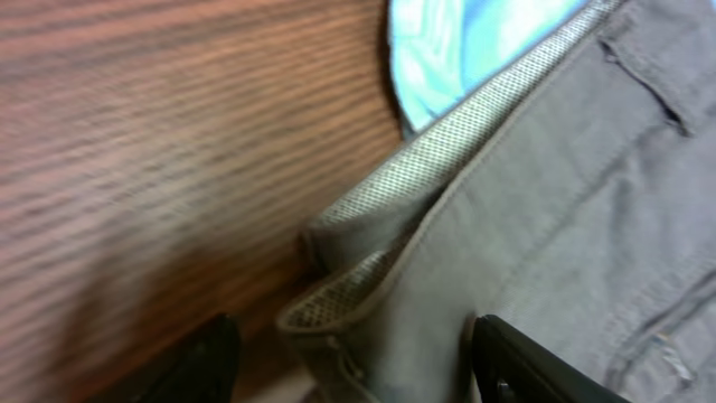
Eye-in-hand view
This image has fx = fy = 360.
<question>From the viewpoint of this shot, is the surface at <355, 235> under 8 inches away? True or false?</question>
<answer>true</answer>
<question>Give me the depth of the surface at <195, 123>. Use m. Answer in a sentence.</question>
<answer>In camera coordinates, the surface at <195, 123> has a depth of 0.107 metres.</answer>
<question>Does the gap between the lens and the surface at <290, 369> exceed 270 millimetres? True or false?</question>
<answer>false</answer>
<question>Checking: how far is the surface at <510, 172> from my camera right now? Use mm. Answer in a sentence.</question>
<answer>The camera is separated from the surface at <510, 172> by 114 millimetres.</answer>
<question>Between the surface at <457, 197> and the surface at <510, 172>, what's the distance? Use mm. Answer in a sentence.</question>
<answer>The surface at <457, 197> and the surface at <510, 172> are 24 millimetres apart.</answer>
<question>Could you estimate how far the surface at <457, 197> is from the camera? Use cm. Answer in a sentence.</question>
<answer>From the viewpoint of this photo, the surface at <457, 197> is 10.3 centimetres away.</answer>
